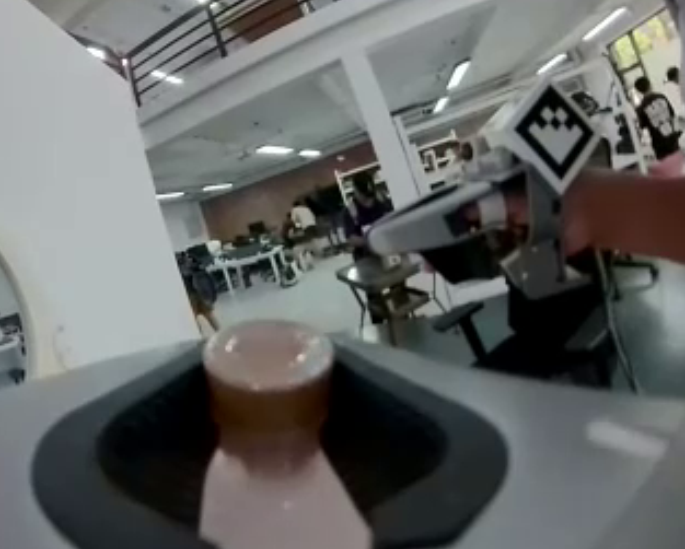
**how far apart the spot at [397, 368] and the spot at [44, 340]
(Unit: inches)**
About 37.1 inches

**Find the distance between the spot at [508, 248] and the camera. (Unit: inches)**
About 10.1 inches

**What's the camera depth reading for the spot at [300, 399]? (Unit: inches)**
About 3.9 inches

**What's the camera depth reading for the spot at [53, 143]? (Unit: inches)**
About 29.1 inches

